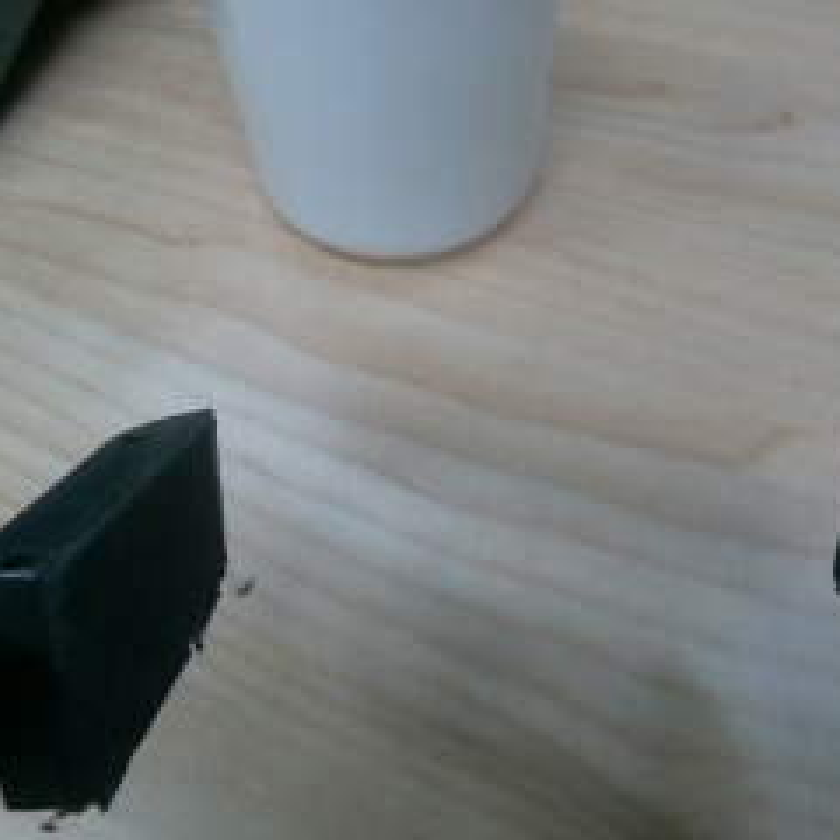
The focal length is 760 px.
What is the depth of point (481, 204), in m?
0.16
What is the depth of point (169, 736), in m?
0.12
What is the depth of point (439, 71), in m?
0.13
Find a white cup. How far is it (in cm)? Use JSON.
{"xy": [390, 89], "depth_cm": 12.8}
